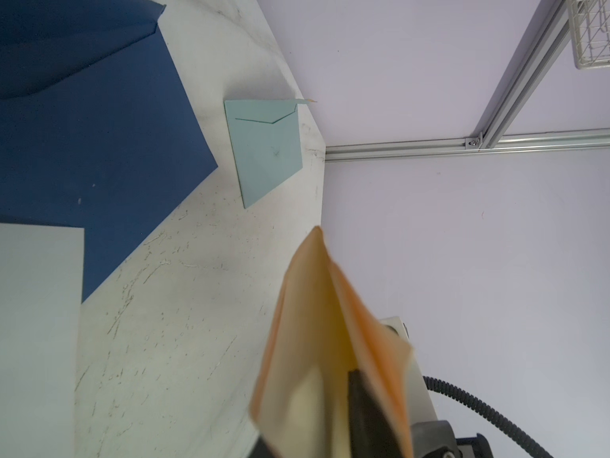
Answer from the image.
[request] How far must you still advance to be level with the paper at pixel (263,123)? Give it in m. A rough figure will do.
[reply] 0.32
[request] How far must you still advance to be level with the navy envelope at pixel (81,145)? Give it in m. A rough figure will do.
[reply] 0.09
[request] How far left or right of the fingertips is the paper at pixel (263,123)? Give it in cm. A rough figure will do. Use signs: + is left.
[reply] 9
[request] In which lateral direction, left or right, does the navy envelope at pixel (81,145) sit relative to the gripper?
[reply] left
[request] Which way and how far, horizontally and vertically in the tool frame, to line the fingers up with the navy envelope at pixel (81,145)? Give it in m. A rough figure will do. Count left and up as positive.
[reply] [0.14, 0.06]
